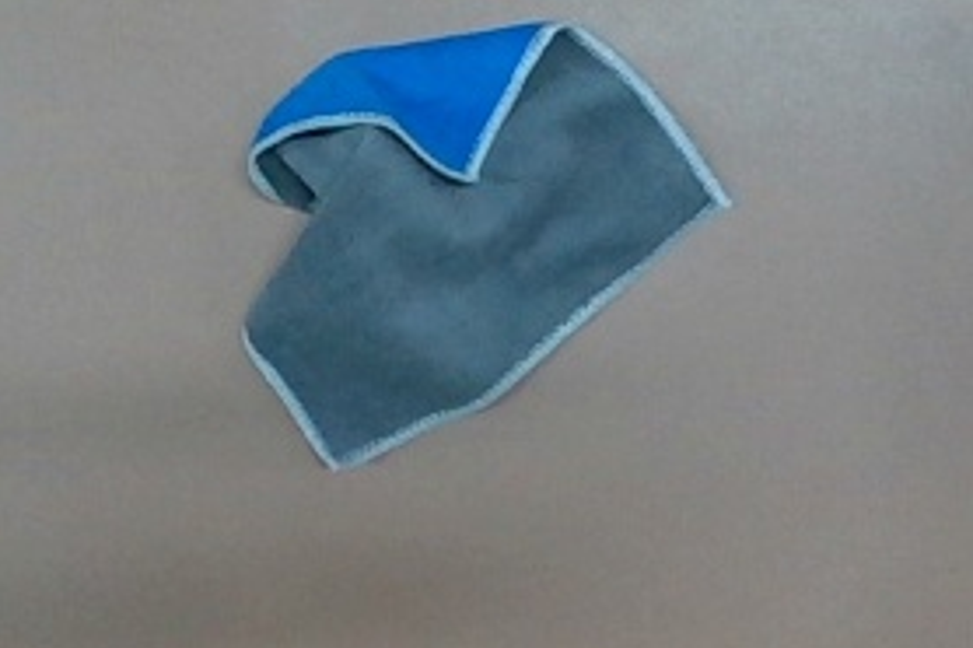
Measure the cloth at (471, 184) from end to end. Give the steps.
True size: about 22.4 cm
Endpoints: (249, 352), (627, 68)
Size in the image = sqrt((627 - 249)^2 + (352 - 68)^2) = 473 px
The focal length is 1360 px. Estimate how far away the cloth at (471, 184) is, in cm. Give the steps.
Depth = focal length * true size / size in the image = 1360 * 22.4 / 473 = 64.4 cm
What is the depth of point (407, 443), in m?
0.671
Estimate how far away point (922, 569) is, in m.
0.665
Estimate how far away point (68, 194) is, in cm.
65.6
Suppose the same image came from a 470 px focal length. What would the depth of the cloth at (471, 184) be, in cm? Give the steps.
Depth = focal length * true size / size in the image = 470 * 22.4 / 473 = 22.3 cm
